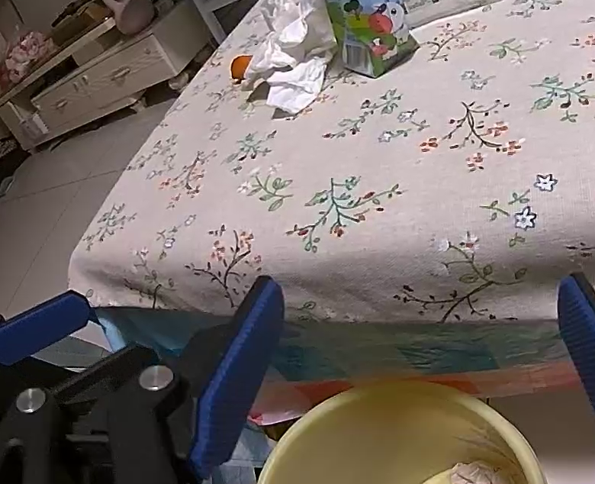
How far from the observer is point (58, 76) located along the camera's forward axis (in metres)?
2.053

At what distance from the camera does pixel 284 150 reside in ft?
0.933

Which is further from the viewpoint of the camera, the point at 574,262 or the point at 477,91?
the point at 477,91

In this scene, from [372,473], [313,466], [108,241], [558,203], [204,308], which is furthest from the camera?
[372,473]

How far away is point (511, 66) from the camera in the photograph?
23.2 centimetres

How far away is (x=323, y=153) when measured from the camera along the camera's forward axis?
263 millimetres

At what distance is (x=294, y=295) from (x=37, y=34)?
2503mm

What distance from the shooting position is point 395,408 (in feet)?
1.185

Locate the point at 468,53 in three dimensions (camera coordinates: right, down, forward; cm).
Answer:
(10.5, -11.8, 26.2)

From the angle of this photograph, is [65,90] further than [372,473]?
Yes

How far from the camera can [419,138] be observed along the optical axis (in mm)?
229

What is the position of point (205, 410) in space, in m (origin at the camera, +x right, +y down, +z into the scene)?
(-0.017, 0.030, 0.079)

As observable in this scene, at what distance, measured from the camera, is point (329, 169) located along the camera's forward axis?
0.818ft

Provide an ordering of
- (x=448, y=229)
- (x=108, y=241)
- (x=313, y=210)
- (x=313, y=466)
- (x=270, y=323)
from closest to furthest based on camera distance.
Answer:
(x=270, y=323) → (x=448, y=229) → (x=313, y=210) → (x=108, y=241) → (x=313, y=466)

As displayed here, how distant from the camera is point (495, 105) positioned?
217 mm

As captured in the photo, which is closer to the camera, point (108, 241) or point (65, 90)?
point (108, 241)

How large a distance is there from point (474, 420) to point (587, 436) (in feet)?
0.795

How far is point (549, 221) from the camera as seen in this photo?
15.9cm

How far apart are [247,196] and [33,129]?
2676mm

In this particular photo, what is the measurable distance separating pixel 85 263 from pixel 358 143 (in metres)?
0.227

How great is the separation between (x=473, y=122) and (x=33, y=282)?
163.8 centimetres

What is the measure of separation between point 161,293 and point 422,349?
0.545 feet

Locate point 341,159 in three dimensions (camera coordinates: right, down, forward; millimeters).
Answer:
(23, -45, 251)
